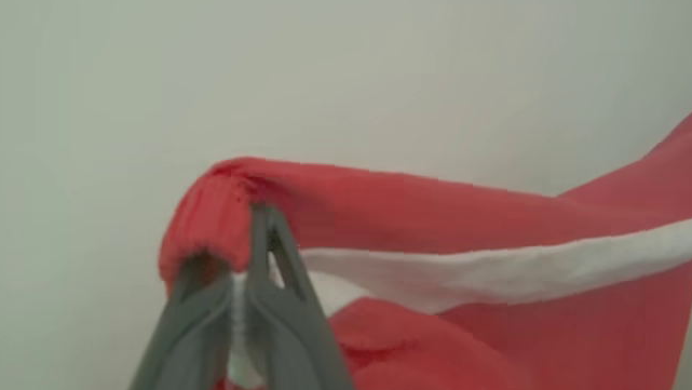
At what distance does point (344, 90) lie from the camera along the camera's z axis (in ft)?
0.883

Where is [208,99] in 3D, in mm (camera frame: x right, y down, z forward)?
(-59, -42, 222)

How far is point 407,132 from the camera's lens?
0.304 meters

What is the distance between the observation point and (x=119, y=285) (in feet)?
0.699

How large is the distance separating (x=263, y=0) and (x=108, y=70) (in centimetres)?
7.7

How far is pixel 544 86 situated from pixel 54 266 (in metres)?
0.324

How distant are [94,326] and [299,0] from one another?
0.569ft

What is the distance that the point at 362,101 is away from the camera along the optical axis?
0.913 feet

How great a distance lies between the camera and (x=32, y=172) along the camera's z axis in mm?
181

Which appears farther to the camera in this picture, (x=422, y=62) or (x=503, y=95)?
(x=503, y=95)

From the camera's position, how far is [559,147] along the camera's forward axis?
1.324 ft

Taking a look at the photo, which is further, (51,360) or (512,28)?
(512,28)

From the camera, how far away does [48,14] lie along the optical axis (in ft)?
0.569

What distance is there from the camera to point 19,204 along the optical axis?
18.0 centimetres

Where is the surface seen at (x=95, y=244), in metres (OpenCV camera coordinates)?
(-0.103, 0.021, 0.202)

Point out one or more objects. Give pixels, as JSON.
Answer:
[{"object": "garment", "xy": [513, 379]}, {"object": "white band", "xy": [532, 267]}]

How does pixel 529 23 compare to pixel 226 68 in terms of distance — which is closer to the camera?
pixel 226 68

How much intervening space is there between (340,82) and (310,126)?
0.089 feet
